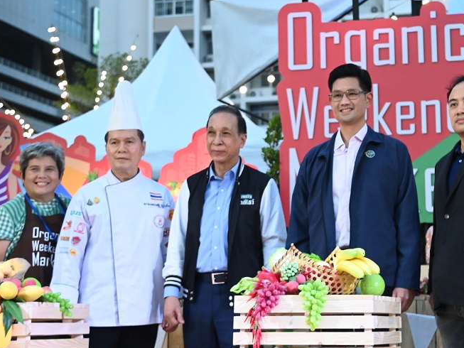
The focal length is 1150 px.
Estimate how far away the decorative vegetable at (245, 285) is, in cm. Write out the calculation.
Edges: (235, 294), (255, 277)
Physical size: about 9.4 cm
Size in pixels = sqrt((255 - 235)^2 + (294 - 277)^2) = 26 px
Depth = focal length * physical size / size in pixels = 1150 * 9.4 / 26 = 415.8 cm
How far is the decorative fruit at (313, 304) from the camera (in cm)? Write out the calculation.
Edges: (305, 282), (316, 328)
Physical size: about 16.5 cm
Size in pixels = sqrt((316 - 305)^2 + (328 - 282)^2) = 47 px
Depth = focal length * physical size / size in pixels = 1150 * 16.5 / 47 = 403.7 cm
